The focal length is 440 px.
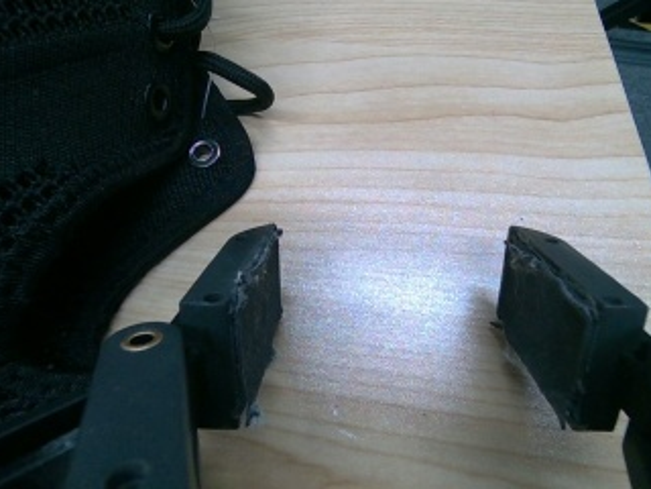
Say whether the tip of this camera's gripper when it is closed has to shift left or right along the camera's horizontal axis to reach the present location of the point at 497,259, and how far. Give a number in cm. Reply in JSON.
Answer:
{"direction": "right", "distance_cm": 3.0}

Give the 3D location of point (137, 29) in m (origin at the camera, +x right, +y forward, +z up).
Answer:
(-0.045, 0.108, 0.051)

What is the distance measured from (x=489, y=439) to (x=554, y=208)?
66mm

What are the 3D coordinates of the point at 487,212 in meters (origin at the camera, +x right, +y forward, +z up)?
(0.046, 0.123, 0.009)

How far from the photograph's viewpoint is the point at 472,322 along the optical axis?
0.109m

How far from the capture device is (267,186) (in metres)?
0.132

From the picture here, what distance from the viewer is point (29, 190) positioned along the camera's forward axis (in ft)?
0.284

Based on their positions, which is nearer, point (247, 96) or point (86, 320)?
point (86, 320)

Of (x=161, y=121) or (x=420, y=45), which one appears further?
(x=420, y=45)

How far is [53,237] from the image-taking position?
8.9cm

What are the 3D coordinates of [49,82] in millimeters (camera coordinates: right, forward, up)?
(-55, 91, 32)

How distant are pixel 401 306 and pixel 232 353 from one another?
5.3cm

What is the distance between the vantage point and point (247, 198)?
130mm

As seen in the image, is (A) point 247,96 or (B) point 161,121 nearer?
(B) point 161,121

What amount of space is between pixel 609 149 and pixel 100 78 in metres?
0.141

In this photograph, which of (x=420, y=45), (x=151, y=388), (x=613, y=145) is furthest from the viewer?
(x=420, y=45)

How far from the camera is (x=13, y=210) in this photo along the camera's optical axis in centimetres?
8.4

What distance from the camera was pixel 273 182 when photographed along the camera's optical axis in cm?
13.2

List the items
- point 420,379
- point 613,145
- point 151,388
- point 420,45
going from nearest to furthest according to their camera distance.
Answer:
point 151,388, point 420,379, point 613,145, point 420,45

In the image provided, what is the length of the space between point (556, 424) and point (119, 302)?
0.109 m

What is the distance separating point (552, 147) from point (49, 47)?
0.131 meters

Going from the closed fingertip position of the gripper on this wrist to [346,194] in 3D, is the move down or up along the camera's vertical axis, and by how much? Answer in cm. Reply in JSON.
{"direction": "up", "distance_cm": 2.1}

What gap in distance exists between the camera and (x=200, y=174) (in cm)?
12.9

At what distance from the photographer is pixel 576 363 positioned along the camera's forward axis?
0.066m

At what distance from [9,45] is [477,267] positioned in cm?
11.1

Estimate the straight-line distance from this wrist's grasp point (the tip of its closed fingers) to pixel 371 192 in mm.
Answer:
28

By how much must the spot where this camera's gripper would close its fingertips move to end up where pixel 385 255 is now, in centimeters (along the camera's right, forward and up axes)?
(0.0, 0.7, 0.3)
